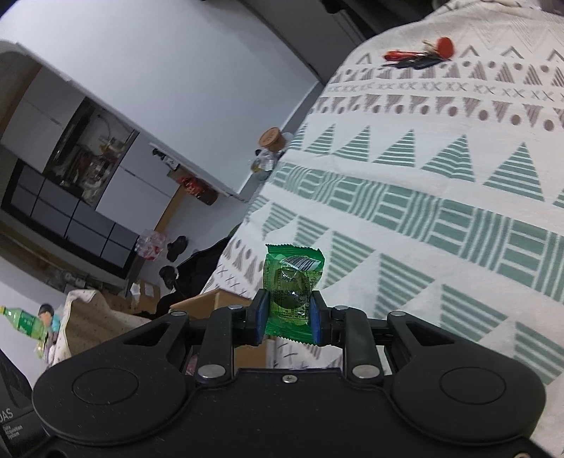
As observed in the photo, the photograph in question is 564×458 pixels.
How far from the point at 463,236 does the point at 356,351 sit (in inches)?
8.59

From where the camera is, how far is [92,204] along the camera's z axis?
2.025 m

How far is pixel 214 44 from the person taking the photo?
1.116 metres

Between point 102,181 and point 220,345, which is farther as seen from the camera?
point 102,181

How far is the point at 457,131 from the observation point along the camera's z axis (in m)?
0.267

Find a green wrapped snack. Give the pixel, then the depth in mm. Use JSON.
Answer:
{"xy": [291, 285], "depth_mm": 134}

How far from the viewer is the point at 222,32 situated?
1.107 m

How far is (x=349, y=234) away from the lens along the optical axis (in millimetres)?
331

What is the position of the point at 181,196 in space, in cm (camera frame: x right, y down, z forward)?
(-105.4, -35.0, 240.9)

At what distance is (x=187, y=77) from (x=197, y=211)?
1.095 m

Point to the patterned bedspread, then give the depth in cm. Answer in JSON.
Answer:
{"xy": [441, 176], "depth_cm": 26.2}

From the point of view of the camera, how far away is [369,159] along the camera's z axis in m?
0.362

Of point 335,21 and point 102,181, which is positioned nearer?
point 335,21

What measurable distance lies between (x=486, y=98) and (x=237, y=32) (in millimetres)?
1421

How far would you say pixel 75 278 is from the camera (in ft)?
7.143

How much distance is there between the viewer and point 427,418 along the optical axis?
37mm

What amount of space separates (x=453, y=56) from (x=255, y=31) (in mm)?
1326

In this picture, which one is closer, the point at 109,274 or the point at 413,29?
the point at 413,29

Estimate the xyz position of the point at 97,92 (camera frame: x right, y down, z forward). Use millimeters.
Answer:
(-926, -672, 880)
